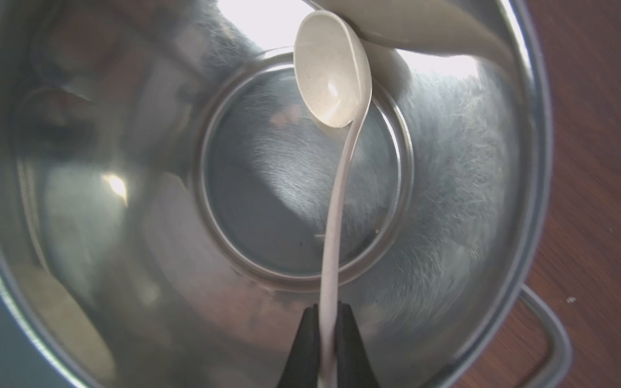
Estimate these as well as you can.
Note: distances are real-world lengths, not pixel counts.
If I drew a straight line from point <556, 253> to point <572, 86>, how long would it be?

7.0 inches

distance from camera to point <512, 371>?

10.6 inches

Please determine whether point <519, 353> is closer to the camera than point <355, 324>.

no

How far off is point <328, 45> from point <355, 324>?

5.6 inches

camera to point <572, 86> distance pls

9.5 inches

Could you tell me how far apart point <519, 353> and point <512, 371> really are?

0.9 inches

